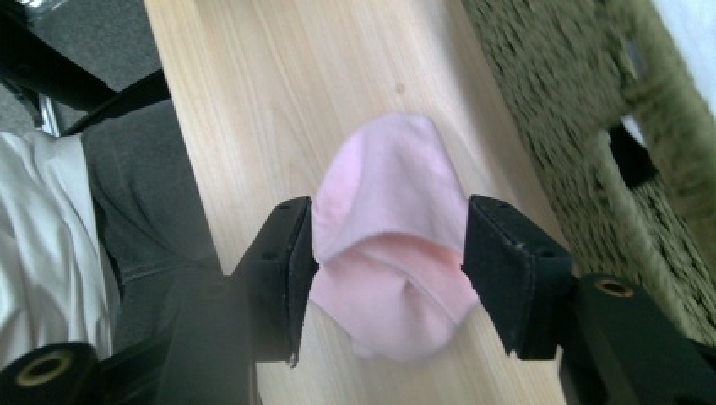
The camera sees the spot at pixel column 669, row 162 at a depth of 9.0 cm.
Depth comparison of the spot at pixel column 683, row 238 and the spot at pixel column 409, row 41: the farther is the spot at pixel column 409, row 41.
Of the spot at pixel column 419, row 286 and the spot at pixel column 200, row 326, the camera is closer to the spot at pixel column 200, row 326.
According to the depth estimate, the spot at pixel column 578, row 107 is 12.6 cm from the camera.
